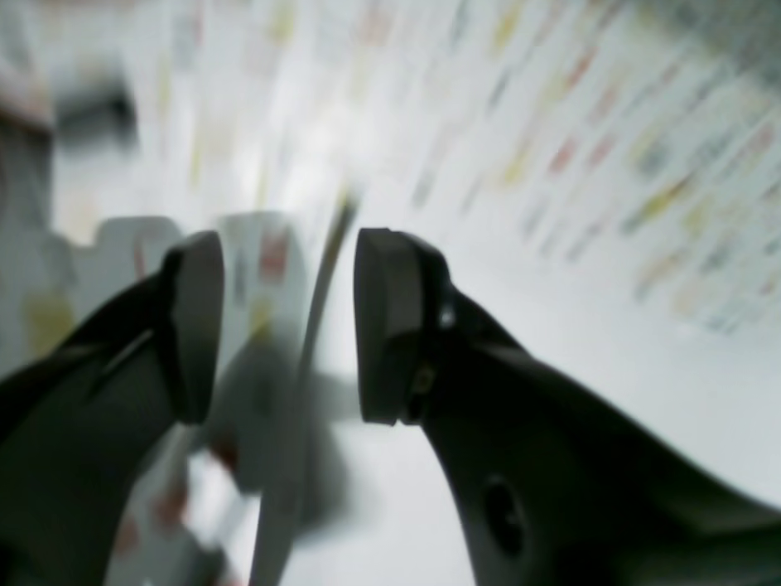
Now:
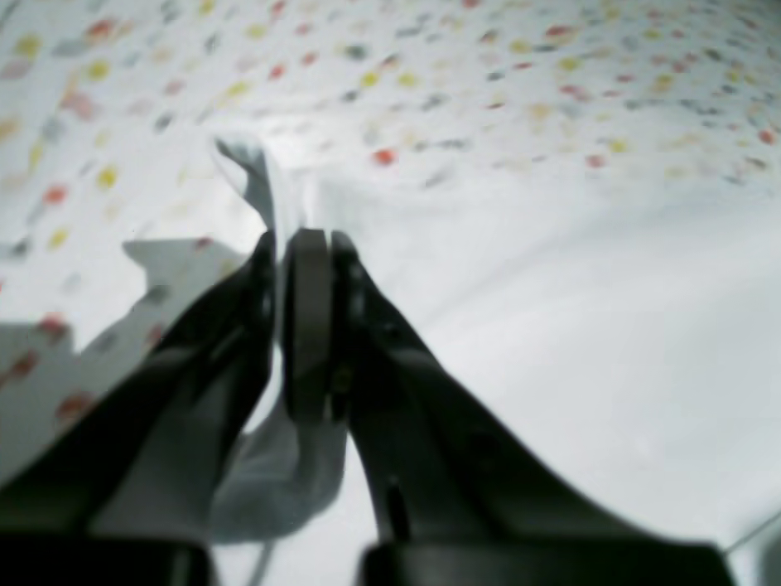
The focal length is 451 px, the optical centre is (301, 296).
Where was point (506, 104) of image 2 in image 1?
[776, 291]
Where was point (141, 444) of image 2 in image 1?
on the gripper
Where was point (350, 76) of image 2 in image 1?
[632, 195]
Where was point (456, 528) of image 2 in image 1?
on the gripper
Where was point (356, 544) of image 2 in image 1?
out of view
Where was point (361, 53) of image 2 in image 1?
[648, 165]
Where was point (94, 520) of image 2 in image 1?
on the gripper
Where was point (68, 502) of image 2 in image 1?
on the gripper
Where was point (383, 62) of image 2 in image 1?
[669, 188]
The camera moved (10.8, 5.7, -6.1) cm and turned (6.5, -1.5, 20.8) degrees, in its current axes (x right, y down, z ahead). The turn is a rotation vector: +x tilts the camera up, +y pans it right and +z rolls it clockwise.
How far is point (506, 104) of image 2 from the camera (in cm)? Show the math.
In image 1: (776, 291)
Lens distortion: too large to triangulate
Depth by eye ≈ 28.6 cm
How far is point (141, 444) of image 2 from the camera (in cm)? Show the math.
In image 1: it moves with the camera, so can't triangulate
Depth by eye ≈ 5.9 cm
